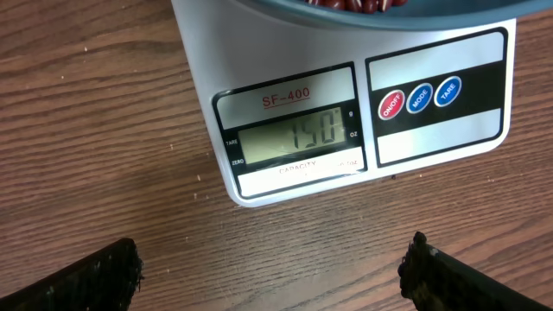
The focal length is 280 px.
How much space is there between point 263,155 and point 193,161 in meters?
0.04

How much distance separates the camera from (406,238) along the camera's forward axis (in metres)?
0.17

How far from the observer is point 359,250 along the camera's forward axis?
6.82 inches

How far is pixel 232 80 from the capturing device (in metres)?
0.13

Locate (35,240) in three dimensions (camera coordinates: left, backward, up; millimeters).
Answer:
(141, -162, -49)

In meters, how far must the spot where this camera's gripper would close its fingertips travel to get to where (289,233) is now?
0.07

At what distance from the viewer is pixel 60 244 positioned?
16.4 centimetres

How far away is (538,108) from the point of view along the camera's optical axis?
16.1 cm

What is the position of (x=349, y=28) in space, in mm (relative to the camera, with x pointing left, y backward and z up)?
(-33, -126, 58)

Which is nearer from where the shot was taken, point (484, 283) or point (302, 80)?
point (484, 283)

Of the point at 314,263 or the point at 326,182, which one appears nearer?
the point at 326,182

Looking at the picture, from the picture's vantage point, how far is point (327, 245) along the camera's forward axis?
172 millimetres

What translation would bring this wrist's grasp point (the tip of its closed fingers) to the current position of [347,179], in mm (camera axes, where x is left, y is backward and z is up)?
(-38, -53, 22)

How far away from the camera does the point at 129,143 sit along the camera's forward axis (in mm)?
154

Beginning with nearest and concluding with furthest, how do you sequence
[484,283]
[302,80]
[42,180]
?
[484,283] → [302,80] → [42,180]

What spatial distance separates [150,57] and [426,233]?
0.19m

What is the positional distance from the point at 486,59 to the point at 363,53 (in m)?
0.06

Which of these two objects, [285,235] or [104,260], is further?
[285,235]

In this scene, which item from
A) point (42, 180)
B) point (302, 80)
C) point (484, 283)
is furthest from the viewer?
point (42, 180)

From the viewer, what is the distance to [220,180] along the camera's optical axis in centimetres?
16.1

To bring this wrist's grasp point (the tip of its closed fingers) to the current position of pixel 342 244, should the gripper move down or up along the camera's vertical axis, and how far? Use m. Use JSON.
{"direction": "down", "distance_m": 0.020}

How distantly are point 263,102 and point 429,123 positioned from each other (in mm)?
85

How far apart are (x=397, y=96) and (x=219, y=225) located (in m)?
0.12

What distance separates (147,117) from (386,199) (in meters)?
0.14

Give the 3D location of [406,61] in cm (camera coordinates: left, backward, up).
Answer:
(-6.1, -13.2, 4.5)

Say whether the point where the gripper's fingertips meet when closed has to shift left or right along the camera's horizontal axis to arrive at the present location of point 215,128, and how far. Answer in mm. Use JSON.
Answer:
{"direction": "left", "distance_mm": 29}

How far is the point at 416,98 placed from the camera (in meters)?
0.14
